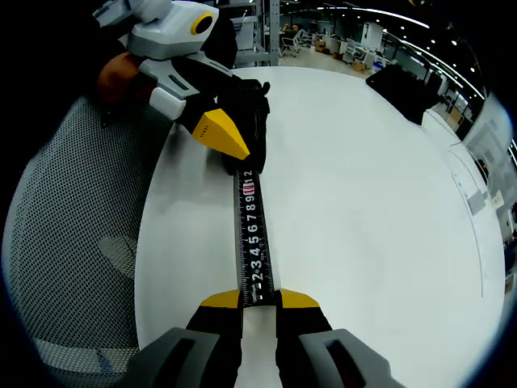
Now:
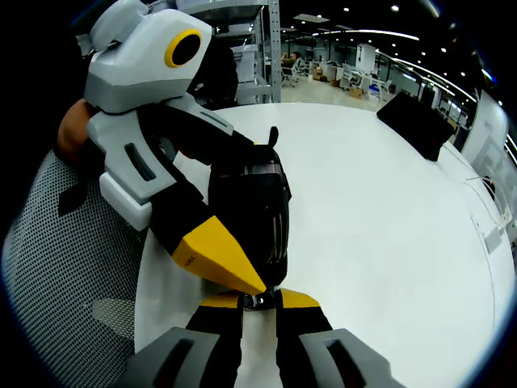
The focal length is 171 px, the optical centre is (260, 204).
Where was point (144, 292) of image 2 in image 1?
[155, 196]
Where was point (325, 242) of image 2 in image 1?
[302, 154]
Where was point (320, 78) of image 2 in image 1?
[322, 50]
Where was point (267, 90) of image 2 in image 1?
[265, 57]
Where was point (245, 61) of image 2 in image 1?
[245, 30]
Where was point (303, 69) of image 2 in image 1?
[305, 40]
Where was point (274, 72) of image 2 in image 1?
[272, 41]
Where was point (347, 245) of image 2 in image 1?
[321, 158]
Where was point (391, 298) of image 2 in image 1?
[362, 204]
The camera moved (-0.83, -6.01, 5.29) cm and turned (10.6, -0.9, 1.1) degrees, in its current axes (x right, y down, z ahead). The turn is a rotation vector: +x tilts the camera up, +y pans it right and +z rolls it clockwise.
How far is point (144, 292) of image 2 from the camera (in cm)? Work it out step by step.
In image 1: (155, 196)
Lens distortion: too large to triangulate
Estimated depth ≈ 12.2 cm
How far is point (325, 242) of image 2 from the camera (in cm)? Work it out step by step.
In image 1: (302, 154)
Lens distortion: too large to triangulate
Estimated depth ≈ 15.0 cm
